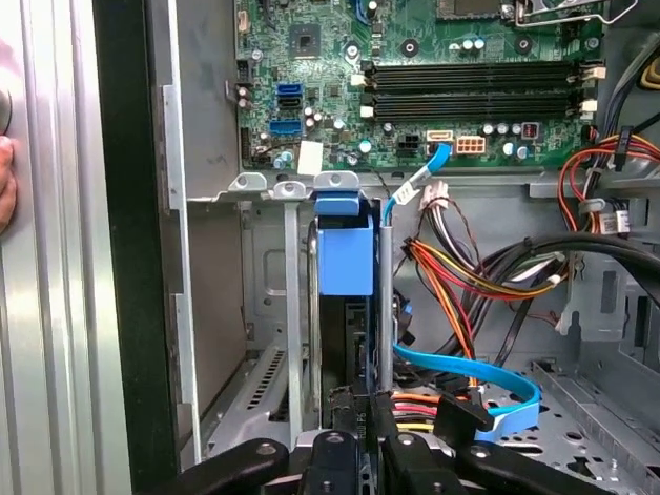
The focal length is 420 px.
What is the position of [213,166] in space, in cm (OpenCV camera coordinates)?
(-7.1, -4.9, 25.2)

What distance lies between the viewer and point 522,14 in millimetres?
273

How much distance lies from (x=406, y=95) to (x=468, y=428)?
22.5 centimetres

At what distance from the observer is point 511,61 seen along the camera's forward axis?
0.920ft

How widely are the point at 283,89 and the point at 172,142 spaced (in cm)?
15.5

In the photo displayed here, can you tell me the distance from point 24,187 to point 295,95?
23.6 cm

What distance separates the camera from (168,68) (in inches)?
5.87

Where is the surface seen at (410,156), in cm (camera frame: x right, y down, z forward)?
(5.6, -6.4, 29.2)

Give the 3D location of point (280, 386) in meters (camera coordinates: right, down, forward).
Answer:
(-0.030, 0.084, 0.250)

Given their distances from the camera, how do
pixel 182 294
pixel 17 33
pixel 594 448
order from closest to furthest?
pixel 182 294 → pixel 594 448 → pixel 17 33

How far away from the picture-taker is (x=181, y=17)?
0.680 ft

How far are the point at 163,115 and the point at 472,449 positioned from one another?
14.7 cm

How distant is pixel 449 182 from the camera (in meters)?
0.300

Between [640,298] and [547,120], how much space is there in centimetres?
14.6

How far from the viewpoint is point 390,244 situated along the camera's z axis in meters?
0.172

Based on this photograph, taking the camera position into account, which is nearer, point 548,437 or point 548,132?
point 548,437

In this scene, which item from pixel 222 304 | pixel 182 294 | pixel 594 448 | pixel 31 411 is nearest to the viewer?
pixel 182 294

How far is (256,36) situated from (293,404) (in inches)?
9.68

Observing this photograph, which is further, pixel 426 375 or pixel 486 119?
pixel 486 119

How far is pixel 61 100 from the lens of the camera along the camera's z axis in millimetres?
324

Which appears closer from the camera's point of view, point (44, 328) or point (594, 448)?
point (594, 448)

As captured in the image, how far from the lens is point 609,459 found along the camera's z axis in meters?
0.205

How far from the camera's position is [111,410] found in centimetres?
35.3
